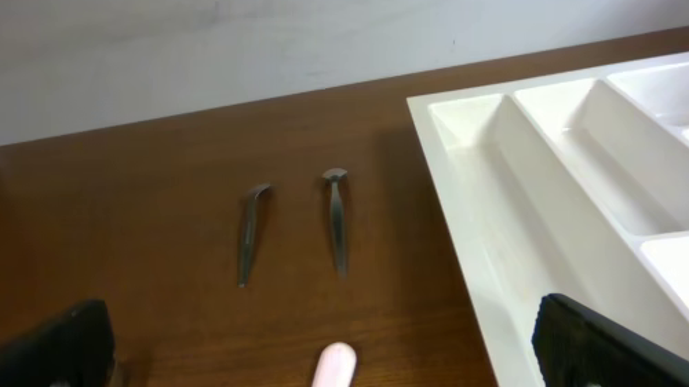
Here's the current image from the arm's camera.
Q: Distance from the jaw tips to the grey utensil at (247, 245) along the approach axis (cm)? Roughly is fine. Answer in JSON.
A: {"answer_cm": 23}
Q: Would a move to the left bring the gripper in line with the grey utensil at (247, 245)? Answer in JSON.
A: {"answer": true}
